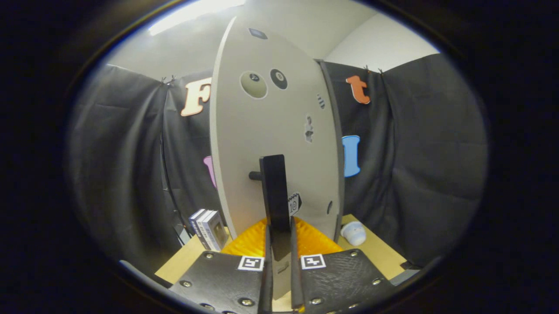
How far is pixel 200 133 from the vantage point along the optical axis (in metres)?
0.480

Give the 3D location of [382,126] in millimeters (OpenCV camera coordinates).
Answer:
(315, -111, 351)

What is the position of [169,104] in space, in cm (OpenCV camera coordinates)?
(-49.3, -27.6, 45.6)

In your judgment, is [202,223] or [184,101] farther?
[184,101]

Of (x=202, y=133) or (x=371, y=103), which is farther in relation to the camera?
(x=202, y=133)

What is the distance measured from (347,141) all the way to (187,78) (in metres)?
0.703

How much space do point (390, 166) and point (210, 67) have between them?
2.646ft

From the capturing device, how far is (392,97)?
33.0 cm

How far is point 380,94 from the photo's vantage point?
346 mm

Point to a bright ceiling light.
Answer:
(192, 13)

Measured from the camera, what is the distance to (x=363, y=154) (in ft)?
1.154

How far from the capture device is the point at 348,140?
34.1 centimetres

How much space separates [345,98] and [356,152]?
0.172 m

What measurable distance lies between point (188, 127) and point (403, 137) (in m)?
0.763

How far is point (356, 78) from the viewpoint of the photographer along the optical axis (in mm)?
338

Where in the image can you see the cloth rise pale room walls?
(384, 43)

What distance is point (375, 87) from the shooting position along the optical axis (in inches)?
13.59

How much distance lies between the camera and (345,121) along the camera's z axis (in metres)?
0.336

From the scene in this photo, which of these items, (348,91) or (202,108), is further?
(202,108)
